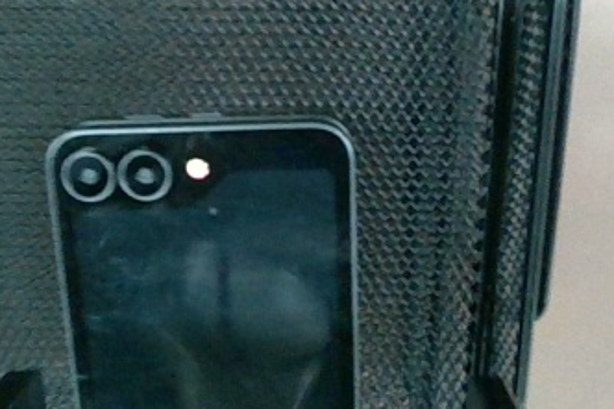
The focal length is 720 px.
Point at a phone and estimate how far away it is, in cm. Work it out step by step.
Position in the image: (204, 232)
Opposite edges: (61, 282), (355, 274)
Size in the image = √((355 − 61)² + (282 − 274)²) = 294 px
Actual size ≈ 7.1 cm
Depth = focal length × actual size ÷ size in the image = 720 × 7.1 ÷ 294 = 17.4 cm
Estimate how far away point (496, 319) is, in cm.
18.2
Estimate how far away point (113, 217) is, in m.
0.168
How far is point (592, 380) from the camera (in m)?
0.344
